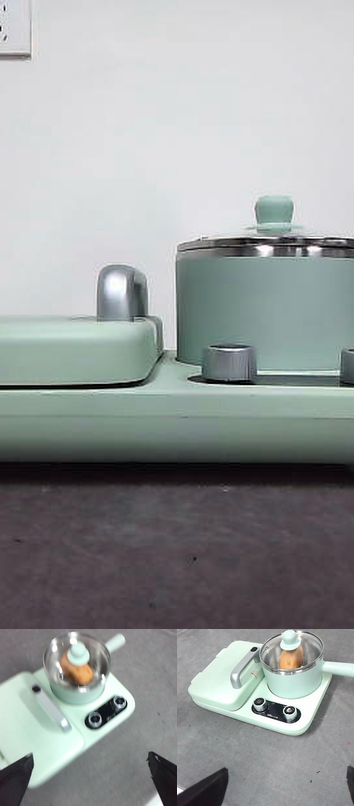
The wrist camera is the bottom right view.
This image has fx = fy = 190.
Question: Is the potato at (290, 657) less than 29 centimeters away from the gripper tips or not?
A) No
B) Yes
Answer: A

